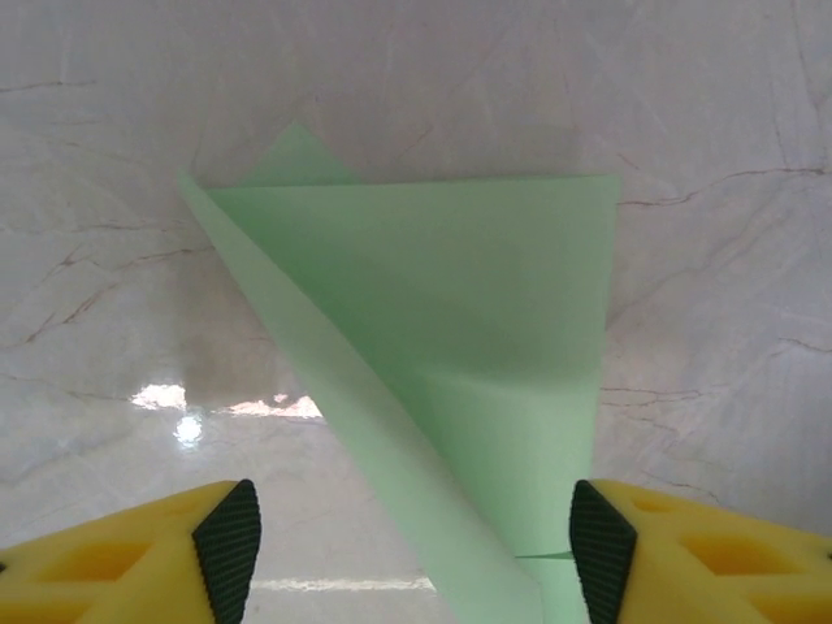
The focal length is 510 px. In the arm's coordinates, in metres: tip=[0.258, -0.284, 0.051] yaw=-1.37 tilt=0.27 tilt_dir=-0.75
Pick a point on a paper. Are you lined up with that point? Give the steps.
Paper: at (434, 311)
Going straight down, the gripper lands at: (382, 423)
Offset right in the picture ~ 0.012 m
Offset up in the picture ~ 0.027 m
Picture right, in the arm's axes = (cos(yaw), sin(yaw)) = (cos(-1.37), sin(-1.37)) = (0.199, -0.980)
Picture up, in the arm's axes = (-sin(yaw), cos(yaw)) = (0.980, 0.199)
Move = offset right * picture right + offset up * picture up = 0.012 * (0.199, -0.980) + 0.027 * (0.980, 0.199) = (0.029, -0.006) m
Target = tip + move = (0.258, -0.284) + (0.029, -0.006) = (0.287, -0.290) m
Distance to move = sqrt(0.029**2 + (-0.006)**2) = 0.030 m
Lined up (within 0.02 m)? 0.030 >= 0.02, so no
